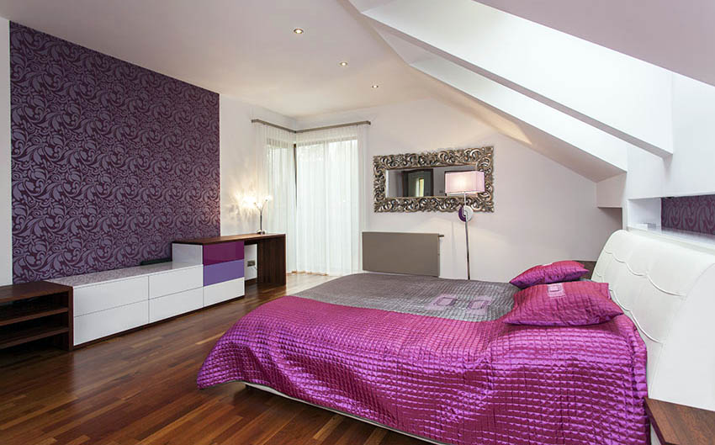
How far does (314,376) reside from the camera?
1794 millimetres

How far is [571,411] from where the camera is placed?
4.37 feet

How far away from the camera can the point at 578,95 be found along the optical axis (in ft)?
5.90

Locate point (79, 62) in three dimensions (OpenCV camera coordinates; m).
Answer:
(-2.69, -1.55, 3.33)

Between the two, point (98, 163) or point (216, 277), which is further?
point (216, 277)

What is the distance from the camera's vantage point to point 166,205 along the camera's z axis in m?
4.12

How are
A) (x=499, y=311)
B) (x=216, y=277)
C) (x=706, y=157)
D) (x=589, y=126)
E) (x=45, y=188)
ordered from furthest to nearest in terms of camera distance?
(x=216, y=277) → (x=45, y=188) → (x=589, y=126) → (x=499, y=311) → (x=706, y=157)

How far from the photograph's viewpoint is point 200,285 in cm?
392

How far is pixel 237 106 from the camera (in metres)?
5.09

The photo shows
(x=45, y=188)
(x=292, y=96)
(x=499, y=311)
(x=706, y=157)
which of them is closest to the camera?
(x=706, y=157)

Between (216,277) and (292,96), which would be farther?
(292,96)

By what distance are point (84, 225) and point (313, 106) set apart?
11.0 feet

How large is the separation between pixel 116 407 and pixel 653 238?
3.17 m

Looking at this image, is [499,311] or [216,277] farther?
[216,277]

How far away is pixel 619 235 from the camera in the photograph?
240 centimetres

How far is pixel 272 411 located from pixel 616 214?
4347mm

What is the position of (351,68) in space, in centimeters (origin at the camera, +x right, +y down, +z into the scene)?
(-7, -174, 390)

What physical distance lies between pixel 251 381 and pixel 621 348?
181 cm

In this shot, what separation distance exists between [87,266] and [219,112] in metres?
2.53

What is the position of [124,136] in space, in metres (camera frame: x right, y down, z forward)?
(-2.50, -0.92, 3.69)

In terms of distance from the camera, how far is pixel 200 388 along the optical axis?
2.14 metres

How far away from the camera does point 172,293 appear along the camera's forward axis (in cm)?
362

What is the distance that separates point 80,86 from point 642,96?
4.48 metres
